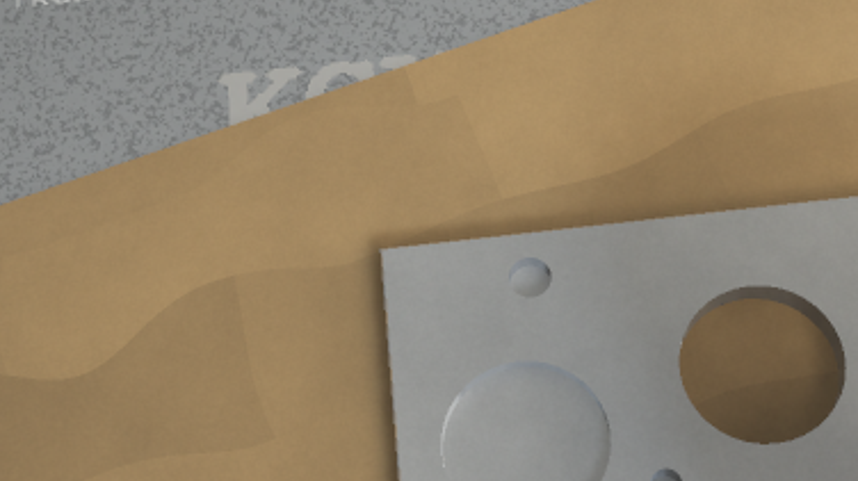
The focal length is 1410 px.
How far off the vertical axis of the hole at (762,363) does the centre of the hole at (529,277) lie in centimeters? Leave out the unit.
5.5
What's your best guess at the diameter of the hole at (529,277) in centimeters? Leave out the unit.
1.0
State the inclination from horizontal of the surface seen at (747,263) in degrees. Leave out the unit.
0
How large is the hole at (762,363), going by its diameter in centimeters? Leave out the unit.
3.7
